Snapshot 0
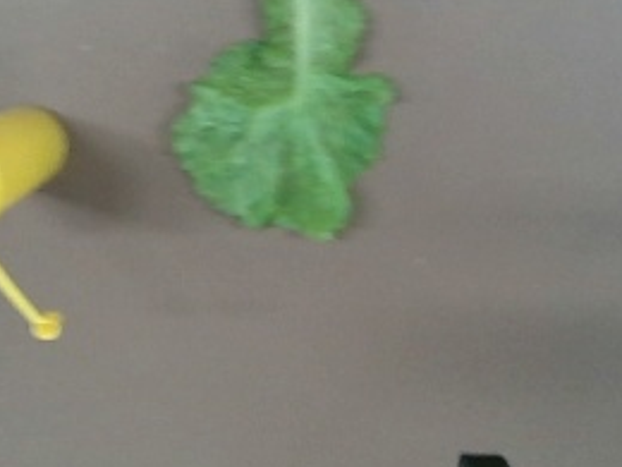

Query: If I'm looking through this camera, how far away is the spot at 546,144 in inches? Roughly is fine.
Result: about 21in
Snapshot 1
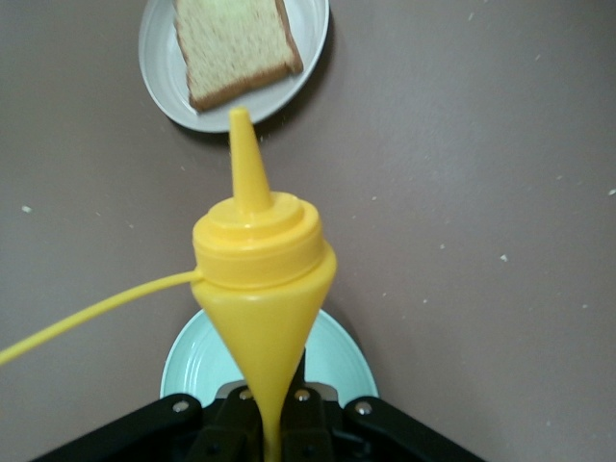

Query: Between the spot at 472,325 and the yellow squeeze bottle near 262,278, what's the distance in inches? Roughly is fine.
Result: about 10in
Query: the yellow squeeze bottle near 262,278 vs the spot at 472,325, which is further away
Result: the spot at 472,325
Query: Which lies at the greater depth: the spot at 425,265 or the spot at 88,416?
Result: the spot at 88,416
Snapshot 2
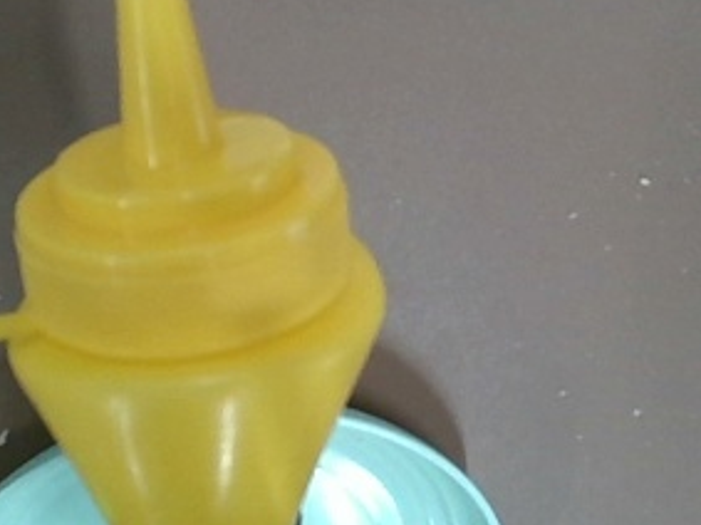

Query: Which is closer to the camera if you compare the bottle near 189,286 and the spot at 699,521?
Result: the bottle near 189,286
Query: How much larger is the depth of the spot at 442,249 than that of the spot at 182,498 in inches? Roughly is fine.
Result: about 8in
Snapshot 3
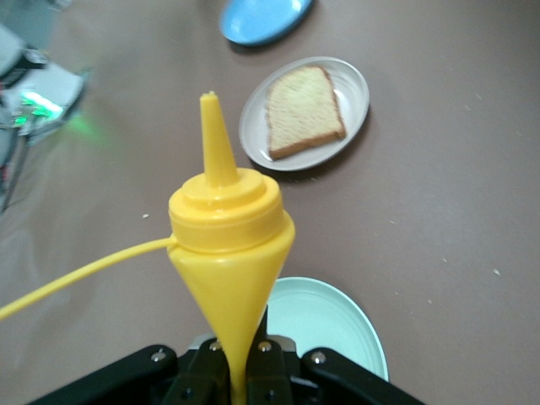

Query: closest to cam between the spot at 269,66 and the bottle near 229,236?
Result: the bottle near 229,236
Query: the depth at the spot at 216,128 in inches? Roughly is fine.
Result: about 4in
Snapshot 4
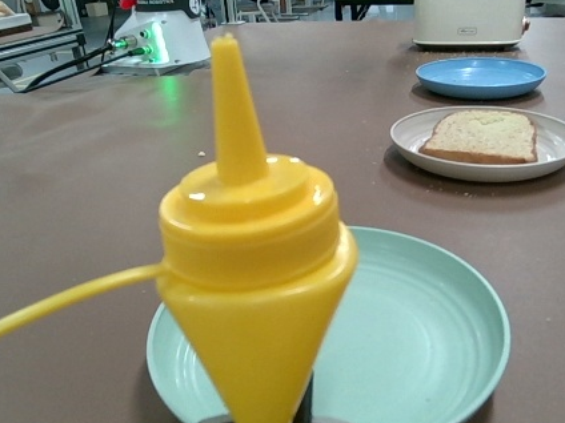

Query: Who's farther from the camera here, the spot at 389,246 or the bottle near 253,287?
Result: the spot at 389,246
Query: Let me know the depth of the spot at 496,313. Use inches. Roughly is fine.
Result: about 11in
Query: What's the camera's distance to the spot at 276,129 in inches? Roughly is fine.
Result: about 27in
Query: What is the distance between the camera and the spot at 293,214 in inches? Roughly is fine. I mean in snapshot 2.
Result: about 4in
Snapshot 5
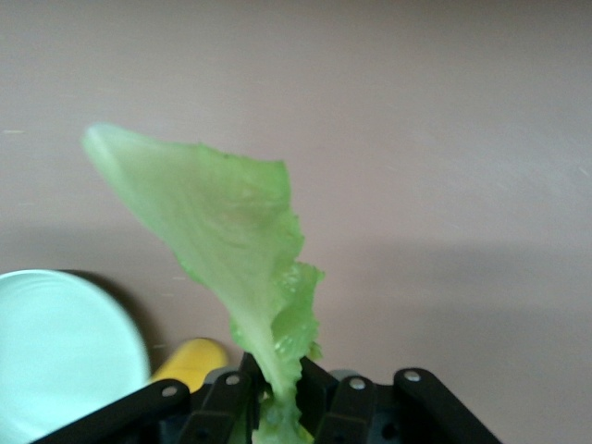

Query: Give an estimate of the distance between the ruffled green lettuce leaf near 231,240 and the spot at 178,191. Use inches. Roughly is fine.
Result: about 1in
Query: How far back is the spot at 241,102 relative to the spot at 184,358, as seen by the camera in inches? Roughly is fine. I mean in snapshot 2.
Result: about 6in
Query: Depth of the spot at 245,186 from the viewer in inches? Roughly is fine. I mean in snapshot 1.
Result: about 4in
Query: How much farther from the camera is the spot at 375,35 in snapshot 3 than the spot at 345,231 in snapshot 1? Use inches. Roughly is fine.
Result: 7in
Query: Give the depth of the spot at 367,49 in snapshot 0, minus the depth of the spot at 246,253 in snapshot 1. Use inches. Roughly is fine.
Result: 17in
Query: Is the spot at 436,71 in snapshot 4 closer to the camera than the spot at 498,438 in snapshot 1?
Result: no
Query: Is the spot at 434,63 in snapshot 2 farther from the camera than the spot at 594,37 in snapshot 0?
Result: no
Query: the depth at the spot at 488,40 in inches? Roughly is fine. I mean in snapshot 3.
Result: about 17in
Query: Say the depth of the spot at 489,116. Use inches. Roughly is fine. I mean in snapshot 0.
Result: about 21in
